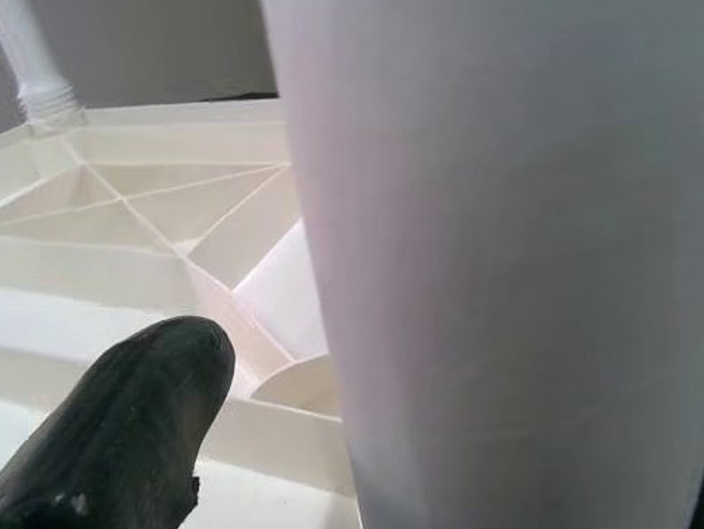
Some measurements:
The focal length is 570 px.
Query: How far is the spot at pixel (644, 45) from me, looking through this camera? Round it.
Result: about 0.04 m
Query: i need the depth for the spot at pixel (607, 117)
Round it.
Result: about 0.04 m
Query: What is the depth value of the spot at pixel (171, 497)? Round it.
Result: about 0.07 m
Query: Let me check the distance from the spot at pixel (184, 461) to the spot at pixel (644, 45). Round it.
Result: about 0.07 m
Query: Which sits in front relative to the camera, the spot at pixel (185, 491) or the spot at pixel (641, 44)?
Result: the spot at pixel (641, 44)
Query: Pick the farther one: the spot at pixel (184, 461) or the spot at pixel (438, 88).
Result: the spot at pixel (184, 461)
Query: The spot at pixel (607, 117) is how far from the spot at pixel (185, 491)? Round it.
Result: about 0.07 m
